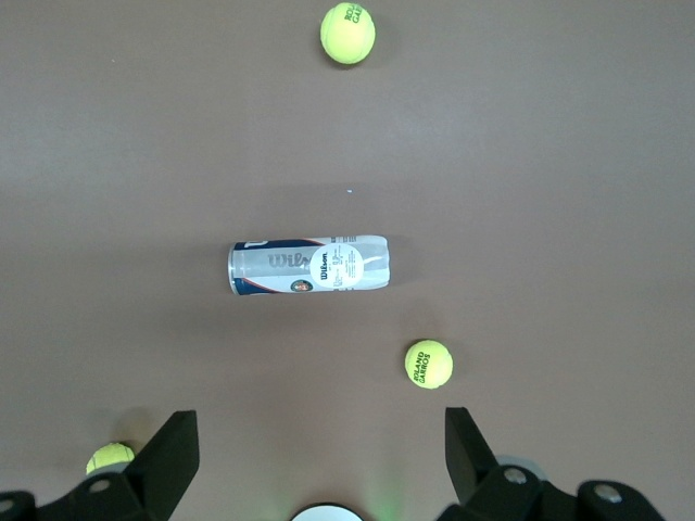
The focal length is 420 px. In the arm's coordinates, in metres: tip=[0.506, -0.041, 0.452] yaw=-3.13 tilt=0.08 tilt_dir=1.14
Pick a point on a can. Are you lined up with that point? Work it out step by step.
Can: pixel (345, 263)
Where the gripper would land: (348, 252)
Offset right in the image ≈ -0.003 m
Offset up in the image ≈ -0.014 m
Image right, in the arm's axes = (cos(yaw), sin(yaw)) = (cos(-3.13), sin(-3.13)) = (-1.000, -0.012)
Image up, in the arm's axes = (-sin(yaw), cos(yaw)) = (0.012, -1.000)
Move = offset right × image right + offset up × image up = -0.003 × (-1.000, -0.012) + (-0.014) × (0.012, -1.000) = (0.003, 0.014) m
New position = tip + move = (0.506, -0.041) + (0.003, 0.014) = (0.509, -0.027) m
Distance to move = √(0.003² + 0.014²) = 0.014 m
Lined up (within 0.02 m)? 0.014 < 0.02, so yes
